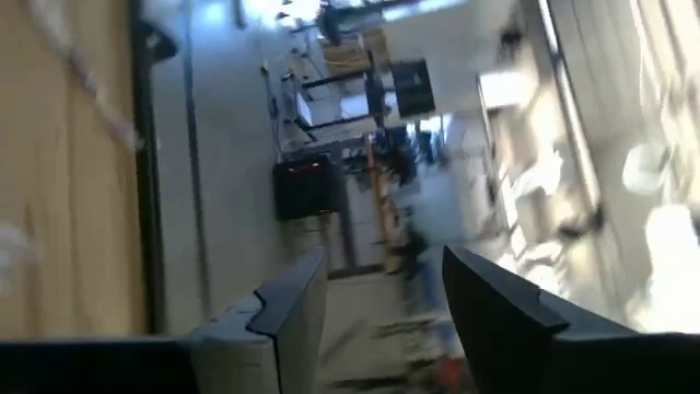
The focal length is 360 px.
- Would you say the spot at pixel (401, 55) lies more than 7 meters from where the camera is?
(A) No (B) Yes
- (A) No
- Which is nearer in depth, the spot at pixel (76, 161) or the spot at pixel (528, 158)?
(A) the spot at pixel (76, 161) (B) the spot at pixel (528, 158)
- (A) the spot at pixel (76, 161)
- What's the distance from my viewpoint to the spot at pixel (591, 54)?
(A) 0.6 meters (B) 1.3 meters (C) 2.8 meters
- (C) 2.8 meters
- How far away from the viewer does the spot at pixel (615, 255) sit?
(A) 4.3 meters (B) 6.6 meters (C) 2.7 meters (D) 10.3 meters
- (C) 2.7 meters
- What distance separates the spot at pixel (591, 54) from the spot at pixel (683, 99)?
(A) 0.8 meters (B) 0.5 meters (C) 0.3 meters
- (A) 0.8 meters
- How far from the camera would you say the spot at pixel (683, 99) is?
(A) 5.2 meters (B) 1.5 meters (C) 2.3 meters (D) 3.4 meters
- (C) 2.3 meters
